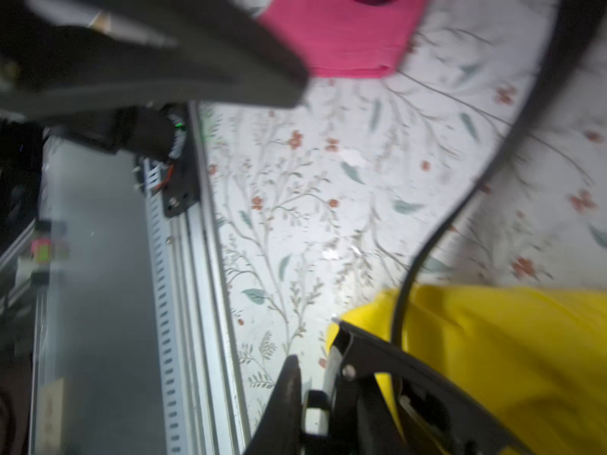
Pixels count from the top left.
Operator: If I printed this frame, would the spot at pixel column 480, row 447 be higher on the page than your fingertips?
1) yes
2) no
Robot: 2) no
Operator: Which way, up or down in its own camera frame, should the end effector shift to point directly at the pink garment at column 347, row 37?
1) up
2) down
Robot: 1) up
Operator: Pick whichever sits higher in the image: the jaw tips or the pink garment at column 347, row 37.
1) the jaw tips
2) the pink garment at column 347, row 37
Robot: 2) the pink garment at column 347, row 37
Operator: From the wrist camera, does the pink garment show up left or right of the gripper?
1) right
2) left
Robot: 1) right
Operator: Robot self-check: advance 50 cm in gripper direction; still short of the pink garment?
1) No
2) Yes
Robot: 1) No
